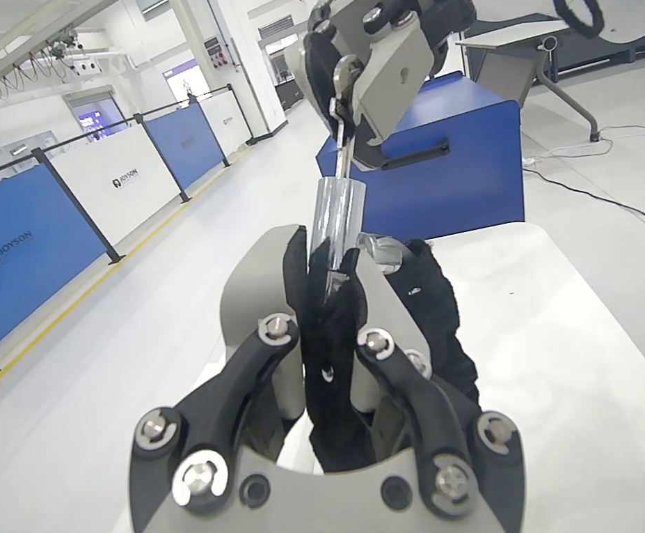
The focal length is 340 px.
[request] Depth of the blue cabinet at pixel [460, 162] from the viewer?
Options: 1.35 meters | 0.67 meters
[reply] 0.67 meters
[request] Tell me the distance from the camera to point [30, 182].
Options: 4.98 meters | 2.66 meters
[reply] 2.66 meters
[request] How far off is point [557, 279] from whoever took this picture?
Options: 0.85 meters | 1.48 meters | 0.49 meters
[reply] 0.49 meters
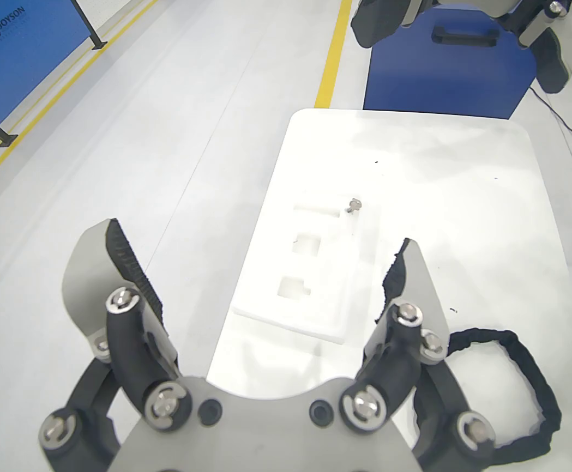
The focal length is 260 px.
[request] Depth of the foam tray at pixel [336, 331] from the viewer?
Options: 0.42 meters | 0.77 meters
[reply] 0.42 meters
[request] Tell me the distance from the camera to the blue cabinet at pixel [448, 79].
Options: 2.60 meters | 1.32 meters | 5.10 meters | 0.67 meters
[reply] 0.67 meters
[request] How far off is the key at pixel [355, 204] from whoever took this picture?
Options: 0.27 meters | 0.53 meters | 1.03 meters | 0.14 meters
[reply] 0.53 meters
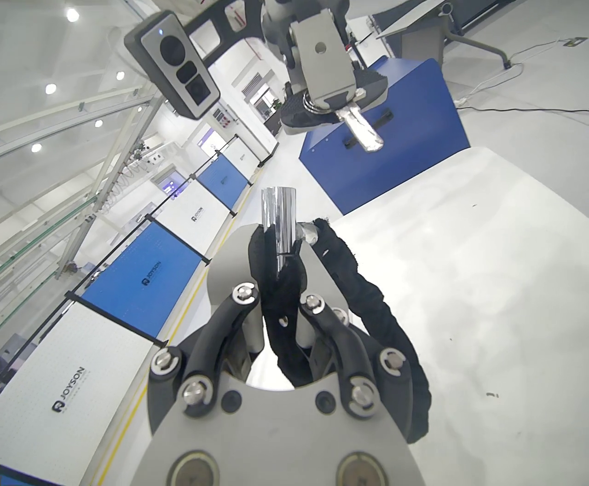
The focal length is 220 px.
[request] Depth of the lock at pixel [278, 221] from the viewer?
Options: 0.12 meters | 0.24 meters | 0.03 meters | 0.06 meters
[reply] 0.12 meters
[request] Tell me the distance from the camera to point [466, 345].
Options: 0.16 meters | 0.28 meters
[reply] 0.28 meters
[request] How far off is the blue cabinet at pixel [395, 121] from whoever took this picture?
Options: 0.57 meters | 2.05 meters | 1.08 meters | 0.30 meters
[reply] 0.57 meters
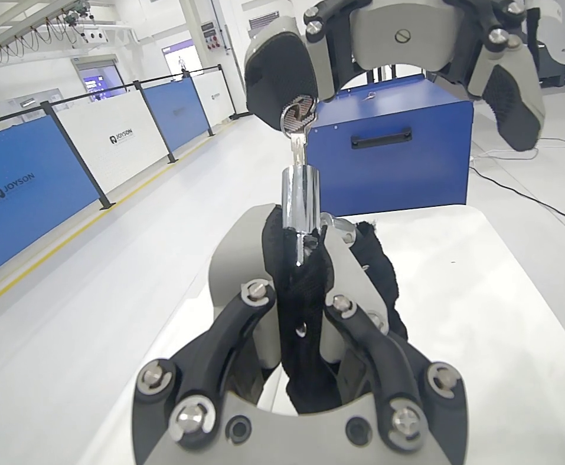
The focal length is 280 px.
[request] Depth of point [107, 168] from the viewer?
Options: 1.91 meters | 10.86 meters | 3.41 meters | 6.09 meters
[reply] 3.41 meters
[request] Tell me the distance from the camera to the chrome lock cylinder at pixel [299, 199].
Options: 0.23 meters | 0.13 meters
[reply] 0.13 meters
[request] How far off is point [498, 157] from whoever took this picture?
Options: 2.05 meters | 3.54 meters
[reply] 2.05 meters
